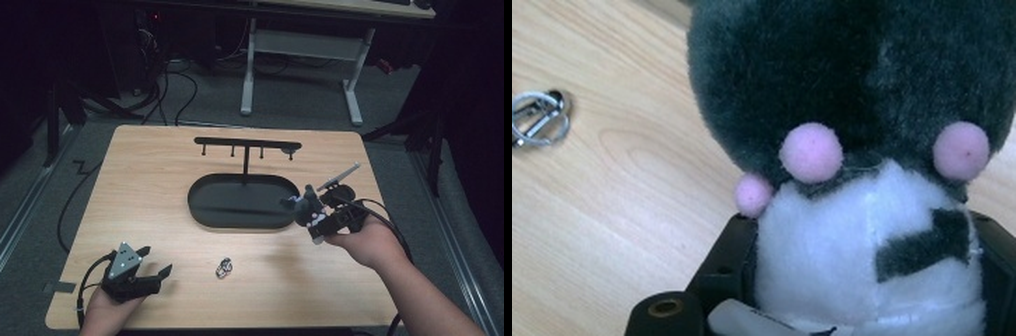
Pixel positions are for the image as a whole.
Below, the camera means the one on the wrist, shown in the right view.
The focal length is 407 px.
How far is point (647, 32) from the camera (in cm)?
24.0
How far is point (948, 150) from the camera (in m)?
0.069
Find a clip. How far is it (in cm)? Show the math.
Position in the image: (535, 116)
Edge pixels: (532, 91), (536, 147)
Size in the image = sqrt((536 - 532)^2 + (147 - 91)^2) = 56 px
Actual size ≈ 3.3 cm
Depth = focal length * actual size / size in the image = 407 * 3.3 / 56 = 24.0 cm
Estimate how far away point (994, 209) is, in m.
0.224
